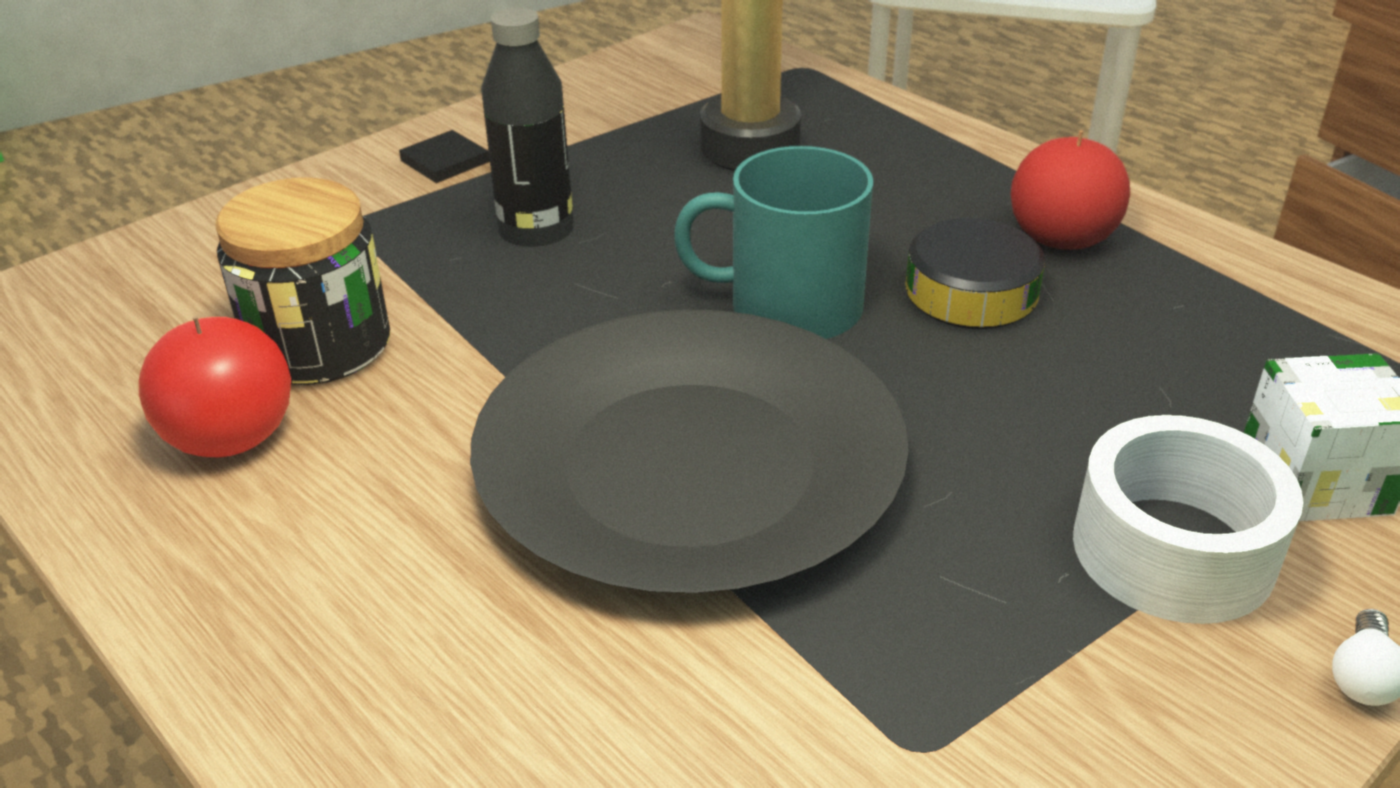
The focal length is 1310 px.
Prompt: How far does the camera sit from the box @ (1333, 431)?
Response: About 64.4 cm.

Prompt: what is distance of the jar @ (305, 275) to the camera
Response: Around 73.5 cm.

Prompt: Hey, which is nearer the camera, the point at (698, 70) or the plate @ (689, 451)?
Response: The plate @ (689, 451) is the nearer one.

Prompt: what is distance between the point at (577, 604) and the box @ (1333, 431)
Response: They're about 38.0 cm apart.

Prompt: Determine whether the point at (633, 317) or the point at (577, 604) is closer to the camera.
Response: The point at (577, 604).

Prompt: Quick one: depth of the bottle @ (526, 134)?
Response: It's roughly 85.3 cm from the lens.

Prompt: From where the camera stands, is the point at (1018, 10) or the point at (882, 200) closer?
Response: The point at (882, 200) sits closer.

Prompt: Which is the far one, the point at (1337, 466) or the point at (1295, 295)?
Response: the point at (1295, 295)

